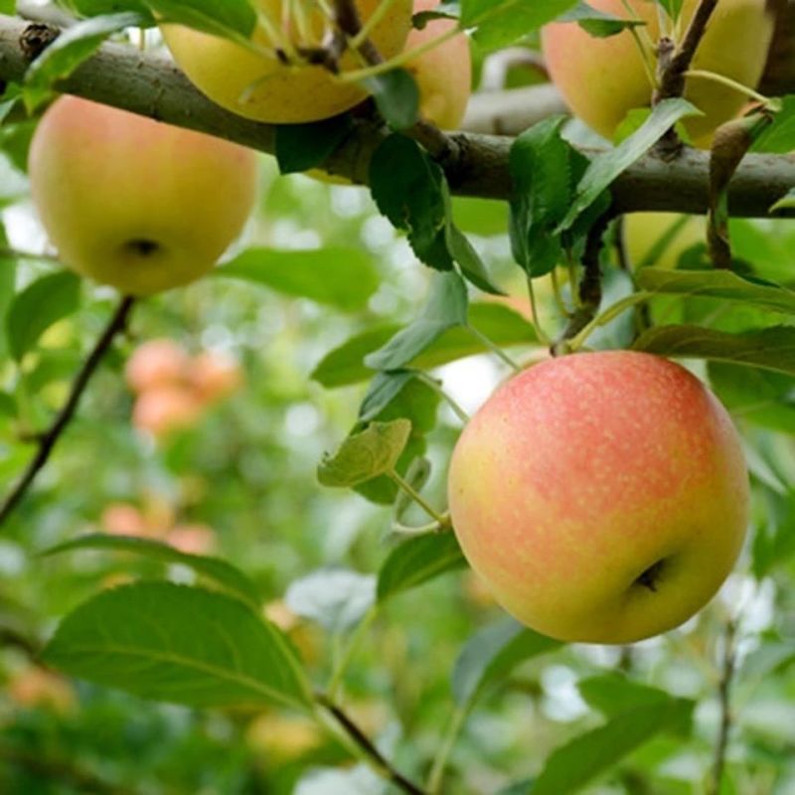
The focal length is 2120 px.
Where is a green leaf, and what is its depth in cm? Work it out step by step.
Pixel: (180, 648)
Edge pixels: (59, 628), (301, 670)
Apparent size = sqrt((301 - 59)**2 + (670 - 628)**2) = 246 px
Physical size ~ 7.6 cm
Depth = focal length * physical size / apparent size = 2120 * 7.6 / 246 = 65.5 cm
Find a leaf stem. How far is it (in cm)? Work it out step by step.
Pixel: (418, 498)
Edge pixels: (391, 471), (446, 525)
Apparent size = sqrt((446 - 391)**2 + (525 - 471)**2) = 77 px
Physical size ~ 2.0 cm
Depth = focal length * physical size / apparent size = 2120 * 2.0 / 77 = 55.1 cm
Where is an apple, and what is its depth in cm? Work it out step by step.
Pixel: (600, 497)
Edge pixels: (448, 494), (746, 497)
Apparent size = sqrt((746 - 448)**2 + (497 - 494)**2) = 298 px
Physical size ~ 7.2 cm
Depth = focal length * physical size / apparent size = 2120 * 7.2 / 298 = 51.2 cm
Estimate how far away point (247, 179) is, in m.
0.675
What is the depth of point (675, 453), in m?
0.504
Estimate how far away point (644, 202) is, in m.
0.549
